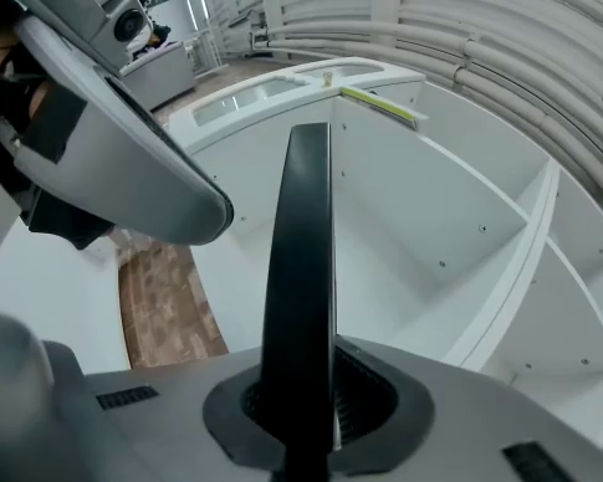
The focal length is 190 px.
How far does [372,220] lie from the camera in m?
0.436

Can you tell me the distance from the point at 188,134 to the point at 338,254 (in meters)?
0.379

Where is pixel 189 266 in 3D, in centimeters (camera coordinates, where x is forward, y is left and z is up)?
(54.6, 34.5, -7.8)

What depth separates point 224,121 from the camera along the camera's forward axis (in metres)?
0.282

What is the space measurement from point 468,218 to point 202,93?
7.494 feet

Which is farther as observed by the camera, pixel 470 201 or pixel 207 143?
pixel 207 143

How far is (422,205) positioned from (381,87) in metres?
0.304

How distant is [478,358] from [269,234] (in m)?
0.447

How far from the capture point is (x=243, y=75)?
1.634 m

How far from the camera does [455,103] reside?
0.324 m

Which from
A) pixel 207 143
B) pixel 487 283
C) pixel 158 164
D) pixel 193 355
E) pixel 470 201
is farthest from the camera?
pixel 193 355

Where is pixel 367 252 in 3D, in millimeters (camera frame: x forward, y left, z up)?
(401, -146, -27)

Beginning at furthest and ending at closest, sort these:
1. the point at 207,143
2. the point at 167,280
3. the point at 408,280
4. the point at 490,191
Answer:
1. the point at 167,280
2. the point at 408,280
3. the point at 207,143
4. the point at 490,191

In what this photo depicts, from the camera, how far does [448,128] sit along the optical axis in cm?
38.1

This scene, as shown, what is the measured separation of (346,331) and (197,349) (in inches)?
15.10

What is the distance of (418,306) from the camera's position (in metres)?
0.323

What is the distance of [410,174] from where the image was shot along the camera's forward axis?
26.7 centimetres

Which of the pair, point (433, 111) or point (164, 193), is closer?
point (164, 193)

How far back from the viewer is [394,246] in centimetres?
39.4

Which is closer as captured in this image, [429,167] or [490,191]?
[490,191]

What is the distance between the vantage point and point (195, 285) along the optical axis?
0.514 meters

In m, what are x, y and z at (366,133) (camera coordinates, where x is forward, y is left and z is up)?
(0.304, -0.115, 0.200)

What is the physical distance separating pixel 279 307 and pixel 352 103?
363mm
